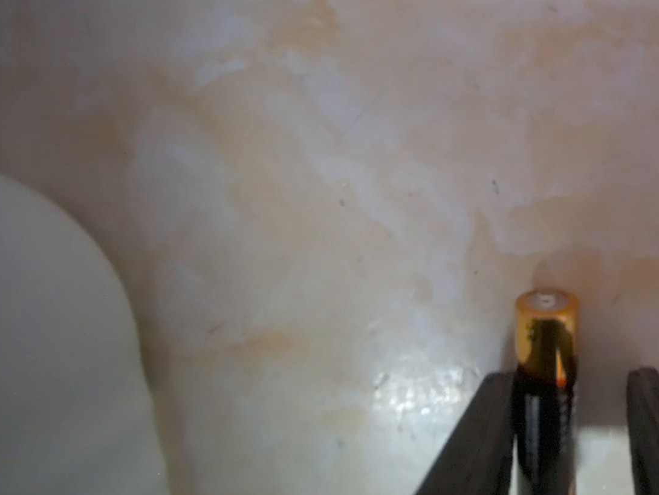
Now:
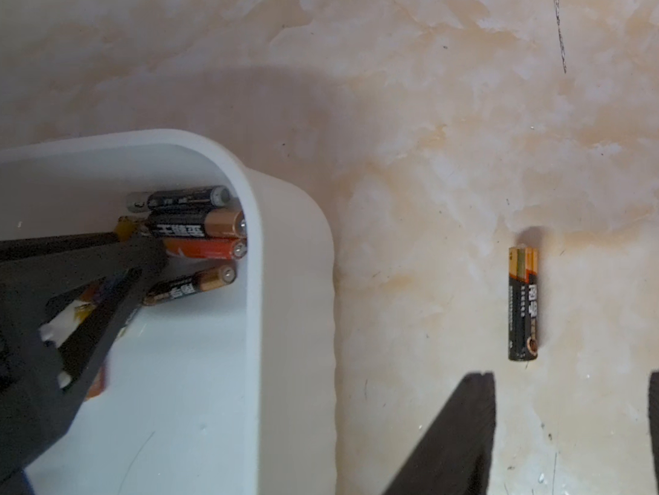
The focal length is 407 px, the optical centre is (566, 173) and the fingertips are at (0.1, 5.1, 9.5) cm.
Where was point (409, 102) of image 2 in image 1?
out of view
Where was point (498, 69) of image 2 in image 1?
out of view
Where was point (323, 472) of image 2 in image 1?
out of view
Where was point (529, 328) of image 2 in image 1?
[567, 471]
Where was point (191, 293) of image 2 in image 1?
out of view
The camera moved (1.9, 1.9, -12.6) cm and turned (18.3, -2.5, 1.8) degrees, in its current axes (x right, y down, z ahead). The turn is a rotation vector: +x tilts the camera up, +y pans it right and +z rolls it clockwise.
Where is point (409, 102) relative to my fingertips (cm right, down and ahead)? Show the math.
In image 1: out of view, so can't triangulate
Estimated depth ≈ 23.0 cm
Right of the camera ≈ -8.9 cm
Down from the camera ≈ -3.7 cm
From the fingertips = (right, down, depth) - fingertips = (-8.9, -3.7, 23.0) - (0.1, 5.1, 9.5) = (-9.0, -8.8, 13.5) cm
Is that point where the fingertips would close? no
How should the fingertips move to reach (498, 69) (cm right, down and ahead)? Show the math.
In image 1: out of view, so can't triangulate
Estimated depth ≈ 23.0 cm
Right of the camera ≈ -3.8 cm
Down from the camera ≈ -5.5 cm
From the fingertips = (right, down, depth) - fingertips = (-3.8, -5.5, 23.0) - (0.1, 5.1, 9.5) = (-3.9, -10.6, 13.5) cm
Is that point where the fingertips would close? no
